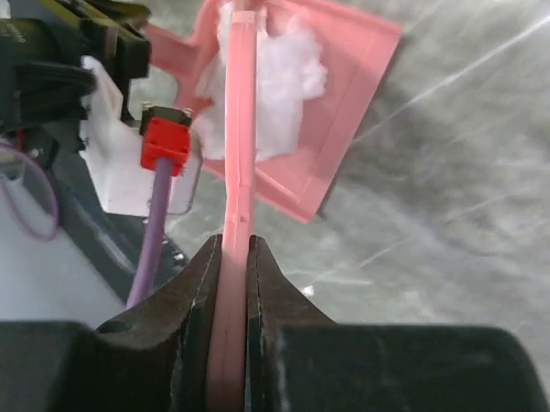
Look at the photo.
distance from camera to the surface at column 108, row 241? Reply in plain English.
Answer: The camera depth at the surface at column 108, row 241 is 47.4 cm.
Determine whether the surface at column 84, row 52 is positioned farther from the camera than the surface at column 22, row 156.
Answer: no
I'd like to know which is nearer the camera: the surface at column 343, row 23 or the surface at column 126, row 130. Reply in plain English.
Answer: Of the two, the surface at column 343, row 23 and the surface at column 126, row 130, the one nearest the camera is the surface at column 126, row 130.
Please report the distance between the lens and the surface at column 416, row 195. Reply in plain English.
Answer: The camera sees the surface at column 416, row 195 at a depth of 28.4 cm.
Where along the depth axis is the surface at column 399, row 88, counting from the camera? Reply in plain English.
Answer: The depth of the surface at column 399, row 88 is 27.4 cm.
